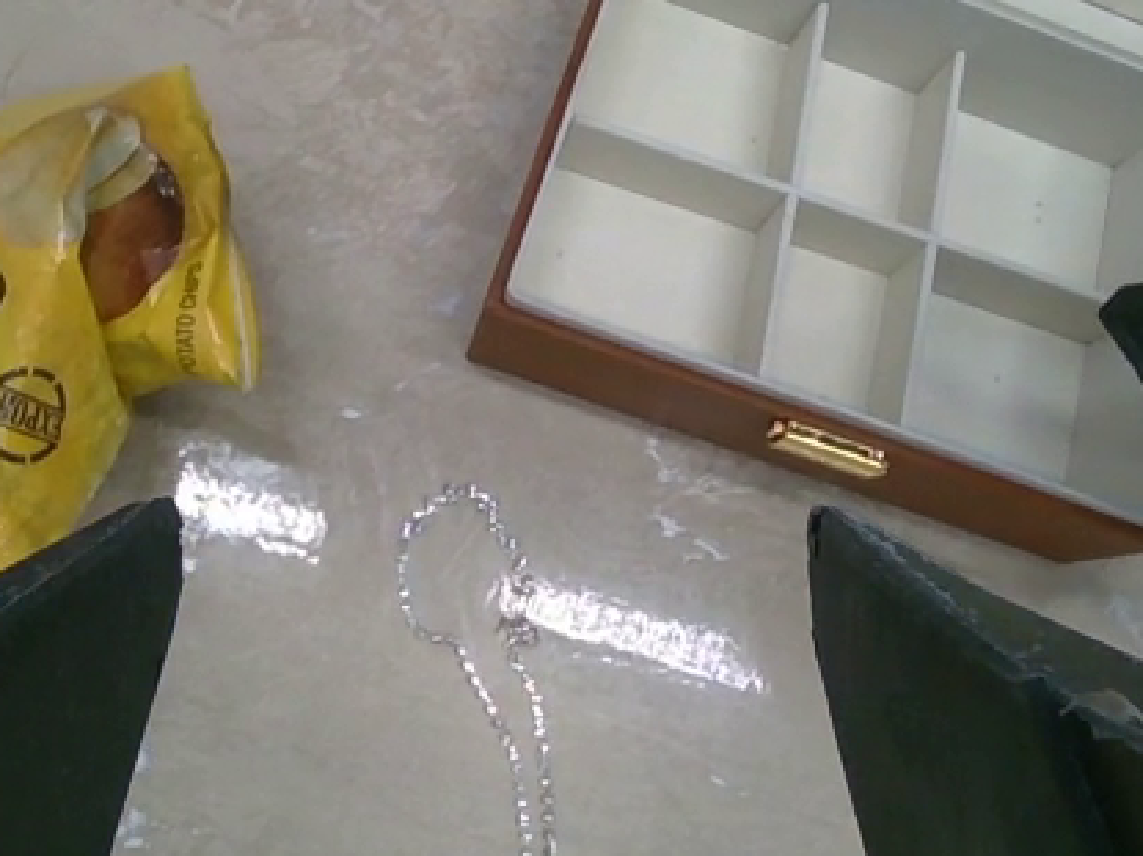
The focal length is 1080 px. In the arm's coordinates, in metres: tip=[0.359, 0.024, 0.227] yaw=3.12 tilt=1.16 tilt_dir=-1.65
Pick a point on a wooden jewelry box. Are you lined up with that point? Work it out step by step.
Wooden jewelry box: pixel (852, 169)
Where the gripper would land, going straight down: (421, 625)
Gap right in the image: about 0.161 m
Gap up in the image: about 0.176 m
Image right, in the arm's axes = (cos(yaw), sin(yaw)) = (cos(3.12), sin(3.12)) = (-1.000, 0.022)
Image up, in the arm's axes = (-sin(yaw), cos(yaw)) = (-0.022, -1.000)
Move = gap right * image right + gap up * image up = 0.161 * (-1.000, 0.022) + 0.176 * (-0.022, -1.000) = (-0.165, -0.172) m
New position = tip + move = (0.359, 0.024) + (-0.165, -0.172) = (0.194, -0.148) m
Distance to move = sqrt((-0.165)^2 + (-0.172)^2) = 0.238 m
Lined up (within 0.02 m)? 0.238 >= 0.02, so no
